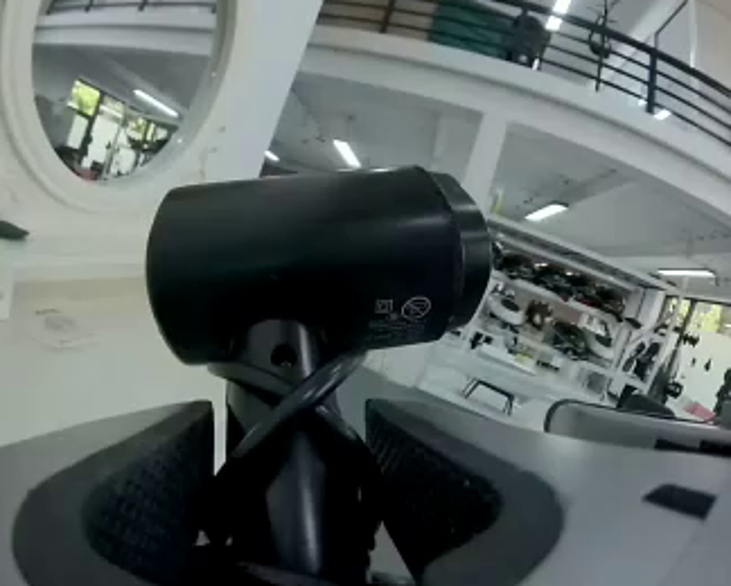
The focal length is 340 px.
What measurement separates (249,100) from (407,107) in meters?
2.802

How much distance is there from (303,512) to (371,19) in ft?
12.895

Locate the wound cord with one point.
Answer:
[316, 391]

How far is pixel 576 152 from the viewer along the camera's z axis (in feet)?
9.438

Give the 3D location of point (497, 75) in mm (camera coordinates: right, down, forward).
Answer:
(1234, -1818, 2604)

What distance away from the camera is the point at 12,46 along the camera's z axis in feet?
0.666

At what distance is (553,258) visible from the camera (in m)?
3.053

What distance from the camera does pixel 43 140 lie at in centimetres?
31.6

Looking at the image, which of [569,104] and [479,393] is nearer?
[569,104]

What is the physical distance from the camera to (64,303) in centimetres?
39.8

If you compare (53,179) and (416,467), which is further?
(53,179)

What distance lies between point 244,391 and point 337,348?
35 mm

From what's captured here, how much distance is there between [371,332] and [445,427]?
4.3 centimetres

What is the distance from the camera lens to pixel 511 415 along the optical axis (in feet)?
12.108

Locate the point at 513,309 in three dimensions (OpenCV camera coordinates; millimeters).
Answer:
(1283, 165, 2995)

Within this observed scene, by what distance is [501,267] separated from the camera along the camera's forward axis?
117.33 inches

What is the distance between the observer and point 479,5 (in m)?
2.795

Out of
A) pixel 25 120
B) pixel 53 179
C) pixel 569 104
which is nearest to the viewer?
pixel 25 120
